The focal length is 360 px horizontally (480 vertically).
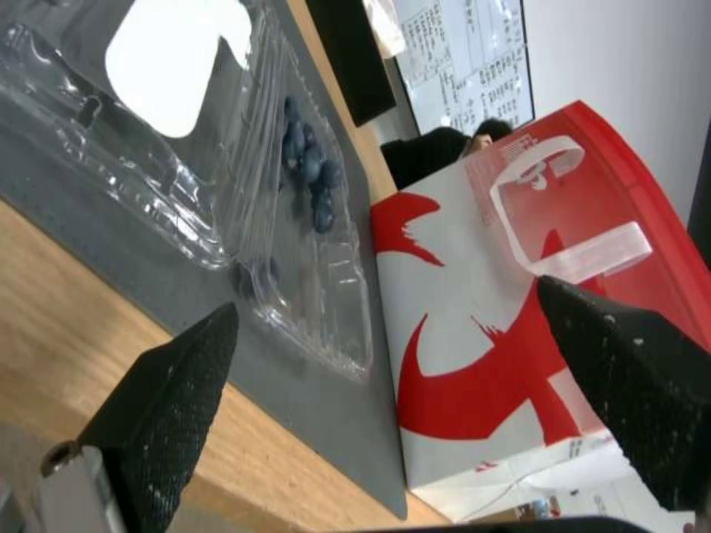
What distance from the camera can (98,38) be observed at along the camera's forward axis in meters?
0.125

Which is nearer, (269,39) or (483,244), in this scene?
(269,39)

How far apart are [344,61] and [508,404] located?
0.461m

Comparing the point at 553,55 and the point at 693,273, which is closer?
the point at 693,273

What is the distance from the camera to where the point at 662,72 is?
2.584 m

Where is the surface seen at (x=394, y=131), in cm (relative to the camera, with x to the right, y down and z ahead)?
(33.3, -89.7, 309.3)

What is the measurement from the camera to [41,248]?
0.107m

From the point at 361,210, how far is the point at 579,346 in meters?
0.401

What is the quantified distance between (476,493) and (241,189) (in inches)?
13.19

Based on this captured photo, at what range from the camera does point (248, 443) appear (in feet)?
0.540

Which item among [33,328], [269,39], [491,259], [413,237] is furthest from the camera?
[413,237]

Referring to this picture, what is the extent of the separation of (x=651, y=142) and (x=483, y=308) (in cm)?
347.1

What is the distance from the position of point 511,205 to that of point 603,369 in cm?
33.1

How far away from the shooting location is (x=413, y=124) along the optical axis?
3036mm

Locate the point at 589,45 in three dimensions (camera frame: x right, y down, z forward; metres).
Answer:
(1.638, -1.189, 2.513)

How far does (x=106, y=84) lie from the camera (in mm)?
121

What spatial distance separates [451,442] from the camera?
0.340 meters

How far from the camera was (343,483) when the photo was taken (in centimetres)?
23.3

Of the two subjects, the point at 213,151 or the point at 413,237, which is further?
the point at 413,237

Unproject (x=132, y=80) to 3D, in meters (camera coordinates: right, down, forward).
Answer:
(-0.080, -0.051, 0.128)

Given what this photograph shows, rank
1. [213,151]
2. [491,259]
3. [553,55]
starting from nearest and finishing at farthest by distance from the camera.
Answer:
[213,151] → [491,259] → [553,55]

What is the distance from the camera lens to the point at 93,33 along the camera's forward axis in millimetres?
124

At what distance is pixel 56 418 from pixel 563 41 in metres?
3.107
